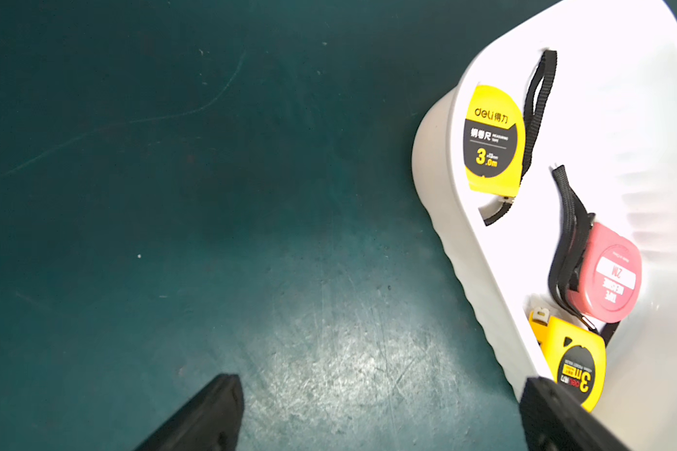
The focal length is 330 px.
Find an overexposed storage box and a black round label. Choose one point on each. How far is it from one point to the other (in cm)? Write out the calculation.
Overexposed storage box: at (626, 131), depth ≈ 21.4 cm
Black round label: at (490, 143), depth ≈ 17.5 cm
Gap in the image plane ≈ 10.3 cm
Depth gap = 21.4 − 17.5 = 3.9 cm
Straight-line distance = √(gap in the image plane² + depth gap²) = √(10.3² + 3.9²) = 11.0 cm
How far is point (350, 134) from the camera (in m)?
0.177
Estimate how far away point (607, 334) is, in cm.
23.7
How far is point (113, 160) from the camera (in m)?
0.142
